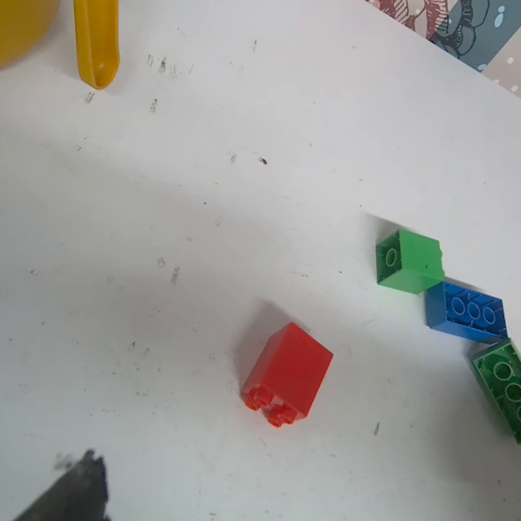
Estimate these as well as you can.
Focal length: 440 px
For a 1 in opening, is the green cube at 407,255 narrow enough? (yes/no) No.
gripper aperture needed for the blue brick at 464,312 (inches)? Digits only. 1.5
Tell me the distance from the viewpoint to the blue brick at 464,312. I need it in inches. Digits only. 13.2
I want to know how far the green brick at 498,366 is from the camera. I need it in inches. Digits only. 13.1
